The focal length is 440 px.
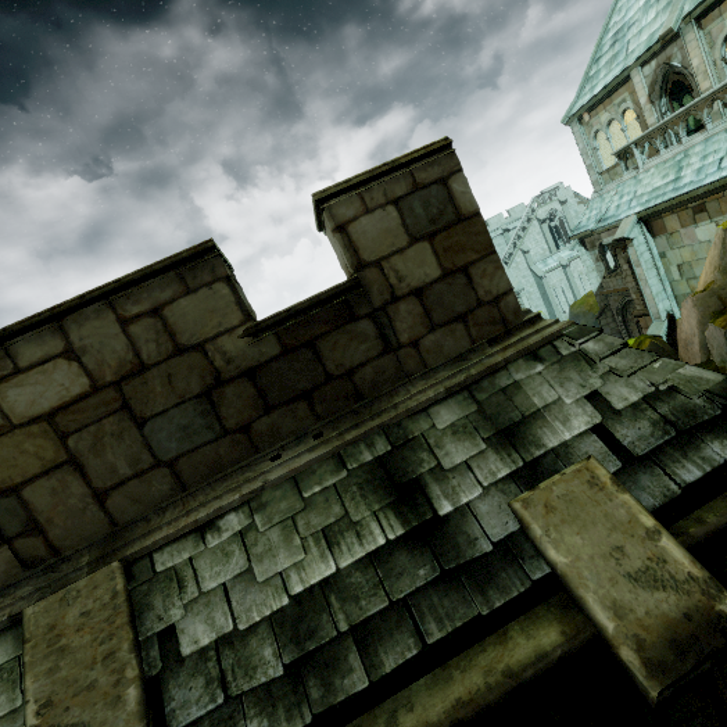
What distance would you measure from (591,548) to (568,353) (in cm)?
178

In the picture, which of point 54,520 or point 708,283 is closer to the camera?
point 54,520

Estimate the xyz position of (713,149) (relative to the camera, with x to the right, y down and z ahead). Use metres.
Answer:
(11.37, -6.94, 13.84)

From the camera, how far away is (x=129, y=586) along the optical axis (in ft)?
12.0

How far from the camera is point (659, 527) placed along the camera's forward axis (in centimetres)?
298

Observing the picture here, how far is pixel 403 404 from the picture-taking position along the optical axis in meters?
4.08

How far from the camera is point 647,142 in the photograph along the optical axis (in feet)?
59.6

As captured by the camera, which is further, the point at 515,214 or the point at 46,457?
the point at 515,214

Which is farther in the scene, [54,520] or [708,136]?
[708,136]

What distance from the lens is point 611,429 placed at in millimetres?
3605

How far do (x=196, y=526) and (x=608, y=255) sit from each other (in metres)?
61.1

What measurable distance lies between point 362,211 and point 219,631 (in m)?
3.64

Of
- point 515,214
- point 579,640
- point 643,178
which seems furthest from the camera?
point 515,214

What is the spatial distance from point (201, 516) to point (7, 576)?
167cm

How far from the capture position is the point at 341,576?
3406 mm

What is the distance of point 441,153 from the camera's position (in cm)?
416

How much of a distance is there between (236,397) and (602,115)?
2415 cm

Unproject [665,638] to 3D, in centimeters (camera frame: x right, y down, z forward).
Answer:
(187, 171, 256)

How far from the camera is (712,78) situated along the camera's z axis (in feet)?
50.8

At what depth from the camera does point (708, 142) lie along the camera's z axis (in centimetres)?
1410

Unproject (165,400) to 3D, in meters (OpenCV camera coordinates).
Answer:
(-1.69, 0.32, 3.97)

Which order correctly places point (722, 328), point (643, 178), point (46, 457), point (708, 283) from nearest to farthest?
point (46, 457), point (722, 328), point (708, 283), point (643, 178)

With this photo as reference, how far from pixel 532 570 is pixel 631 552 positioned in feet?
2.29
